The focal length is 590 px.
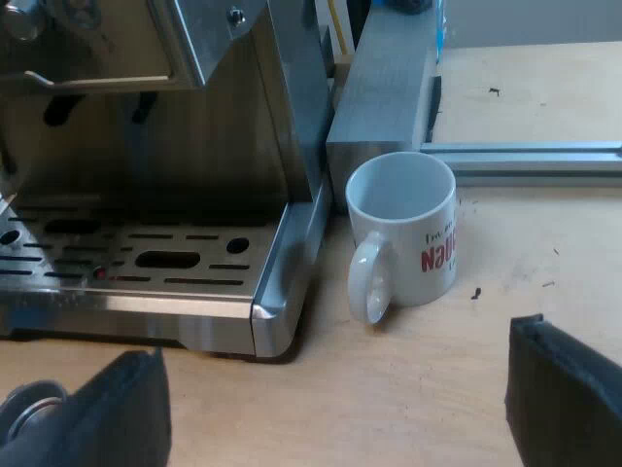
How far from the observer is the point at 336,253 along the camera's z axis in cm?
53.6

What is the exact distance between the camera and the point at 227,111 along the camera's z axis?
0.469 meters

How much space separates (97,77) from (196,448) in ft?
0.841

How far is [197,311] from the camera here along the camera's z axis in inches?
17.41

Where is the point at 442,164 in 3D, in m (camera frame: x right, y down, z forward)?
(0.093, -0.060, 0.450)

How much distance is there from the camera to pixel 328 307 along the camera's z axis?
493 millimetres

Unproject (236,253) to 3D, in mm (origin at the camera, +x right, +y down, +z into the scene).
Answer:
(-68, 8, 482)

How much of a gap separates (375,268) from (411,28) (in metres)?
0.344

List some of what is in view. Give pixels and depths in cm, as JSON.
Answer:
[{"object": "rail", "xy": [530, 156], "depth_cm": 54.1}, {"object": "white mug", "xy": [403, 233], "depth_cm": 42.1}, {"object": "metal block", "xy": [384, 88], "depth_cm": 57.0}]

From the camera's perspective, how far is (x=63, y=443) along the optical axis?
73 mm

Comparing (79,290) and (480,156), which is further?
(480,156)

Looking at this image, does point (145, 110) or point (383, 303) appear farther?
point (383, 303)

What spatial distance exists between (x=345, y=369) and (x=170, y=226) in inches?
7.71

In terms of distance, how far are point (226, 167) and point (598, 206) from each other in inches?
12.75

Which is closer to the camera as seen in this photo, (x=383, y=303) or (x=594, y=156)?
(x=383, y=303)

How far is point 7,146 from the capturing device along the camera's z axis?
54.6cm

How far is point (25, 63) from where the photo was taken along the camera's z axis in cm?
33.5

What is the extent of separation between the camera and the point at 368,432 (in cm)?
40.9
